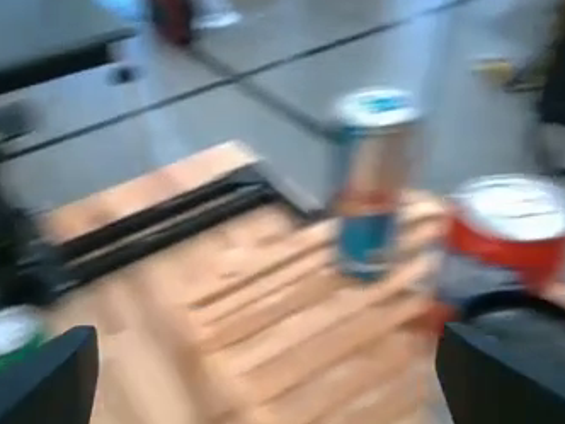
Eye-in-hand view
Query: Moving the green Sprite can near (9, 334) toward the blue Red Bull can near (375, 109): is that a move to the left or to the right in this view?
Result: right
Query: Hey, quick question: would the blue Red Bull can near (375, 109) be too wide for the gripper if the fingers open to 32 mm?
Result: yes
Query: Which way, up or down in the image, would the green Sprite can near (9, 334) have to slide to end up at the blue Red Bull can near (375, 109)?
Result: up
